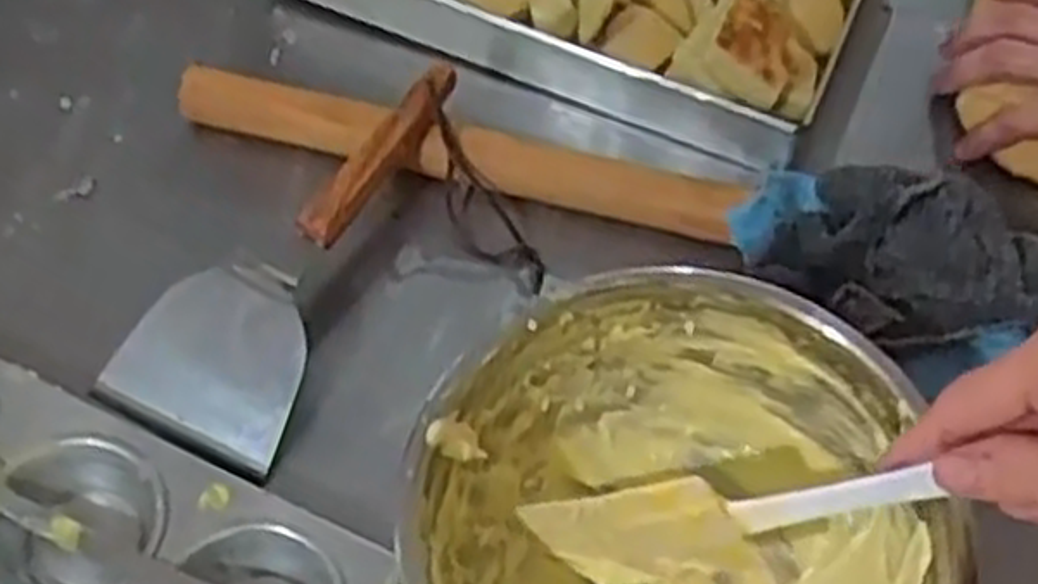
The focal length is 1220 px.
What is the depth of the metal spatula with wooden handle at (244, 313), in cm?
57.1
